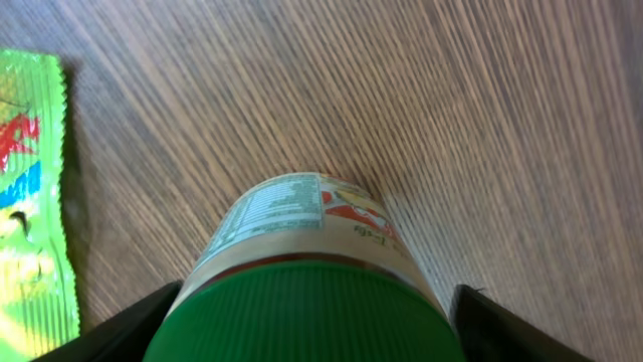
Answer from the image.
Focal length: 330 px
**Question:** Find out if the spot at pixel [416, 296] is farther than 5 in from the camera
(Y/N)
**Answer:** N.

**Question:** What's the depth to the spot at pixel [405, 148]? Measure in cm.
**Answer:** 12.2

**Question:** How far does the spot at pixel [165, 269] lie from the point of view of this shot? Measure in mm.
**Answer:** 132

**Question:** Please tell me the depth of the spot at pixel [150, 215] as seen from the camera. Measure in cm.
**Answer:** 12.4

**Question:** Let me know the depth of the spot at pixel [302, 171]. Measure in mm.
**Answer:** 122

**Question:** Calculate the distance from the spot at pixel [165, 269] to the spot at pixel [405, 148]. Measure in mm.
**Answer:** 107

